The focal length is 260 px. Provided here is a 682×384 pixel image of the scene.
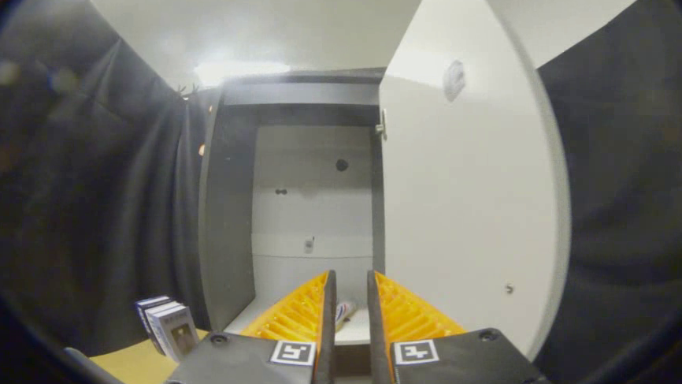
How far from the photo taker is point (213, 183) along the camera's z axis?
1.445 feet

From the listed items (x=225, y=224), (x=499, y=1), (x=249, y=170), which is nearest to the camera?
(x=225, y=224)

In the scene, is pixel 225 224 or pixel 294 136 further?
pixel 294 136

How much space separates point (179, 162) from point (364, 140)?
81.0 cm

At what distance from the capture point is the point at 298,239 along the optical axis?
718mm

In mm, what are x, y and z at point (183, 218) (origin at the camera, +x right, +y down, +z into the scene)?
(-656, 139, 934)

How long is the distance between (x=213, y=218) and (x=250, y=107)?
24.9cm

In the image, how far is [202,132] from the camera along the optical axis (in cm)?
98.7

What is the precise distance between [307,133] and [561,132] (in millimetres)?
926

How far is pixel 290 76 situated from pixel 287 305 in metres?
0.45

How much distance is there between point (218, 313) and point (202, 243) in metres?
0.18

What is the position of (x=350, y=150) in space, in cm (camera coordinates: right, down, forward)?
(2.9, -14.5, 77.4)

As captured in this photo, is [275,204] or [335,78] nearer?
[335,78]

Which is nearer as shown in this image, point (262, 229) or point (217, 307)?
point (217, 307)

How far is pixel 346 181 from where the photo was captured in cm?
75.7

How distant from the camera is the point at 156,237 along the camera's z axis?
835 mm

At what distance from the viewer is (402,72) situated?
0.34 metres

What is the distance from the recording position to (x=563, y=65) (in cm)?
59.0

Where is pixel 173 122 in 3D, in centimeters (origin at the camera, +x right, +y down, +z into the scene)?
(-76.5, -33.5, 95.2)

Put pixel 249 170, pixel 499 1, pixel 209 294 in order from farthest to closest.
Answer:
pixel 499 1 > pixel 249 170 > pixel 209 294

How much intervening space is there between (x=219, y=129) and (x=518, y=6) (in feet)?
5.14

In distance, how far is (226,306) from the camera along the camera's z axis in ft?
1.54

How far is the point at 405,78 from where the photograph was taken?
1.076ft
